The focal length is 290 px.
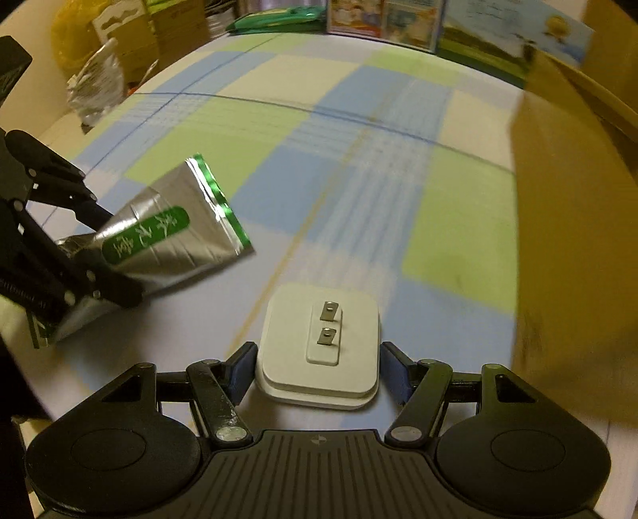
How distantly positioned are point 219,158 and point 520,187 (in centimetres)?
27.5

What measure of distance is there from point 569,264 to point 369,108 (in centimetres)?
27.5

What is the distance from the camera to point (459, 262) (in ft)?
0.654

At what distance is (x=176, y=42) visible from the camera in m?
0.838

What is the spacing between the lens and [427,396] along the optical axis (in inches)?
2.92

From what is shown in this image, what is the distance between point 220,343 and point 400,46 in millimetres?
571

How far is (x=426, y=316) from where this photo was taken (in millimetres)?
180

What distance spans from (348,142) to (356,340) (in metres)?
0.208

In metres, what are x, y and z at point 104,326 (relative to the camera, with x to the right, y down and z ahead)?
(-0.156, 0.036, 0.173)

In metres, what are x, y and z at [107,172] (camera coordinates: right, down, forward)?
(-0.237, -0.116, 0.257)

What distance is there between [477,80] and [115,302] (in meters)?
0.562

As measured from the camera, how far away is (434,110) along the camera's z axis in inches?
11.93

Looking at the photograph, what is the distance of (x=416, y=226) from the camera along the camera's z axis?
8.49 inches

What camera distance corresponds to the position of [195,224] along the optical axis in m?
0.182

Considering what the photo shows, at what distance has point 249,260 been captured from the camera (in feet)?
0.656

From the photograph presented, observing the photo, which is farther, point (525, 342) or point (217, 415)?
point (525, 342)

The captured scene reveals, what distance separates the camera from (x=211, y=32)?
1.012m

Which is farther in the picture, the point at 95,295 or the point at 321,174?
the point at 321,174

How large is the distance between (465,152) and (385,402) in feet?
0.847

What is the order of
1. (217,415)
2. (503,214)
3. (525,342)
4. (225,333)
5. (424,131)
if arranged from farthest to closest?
(424,131) > (503,214) > (225,333) > (525,342) > (217,415)

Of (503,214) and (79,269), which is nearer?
(79,269)

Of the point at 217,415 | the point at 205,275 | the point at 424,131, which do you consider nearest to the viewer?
the point at 217,415

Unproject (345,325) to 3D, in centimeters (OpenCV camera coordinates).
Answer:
(1.2, 2.2, 13.5)
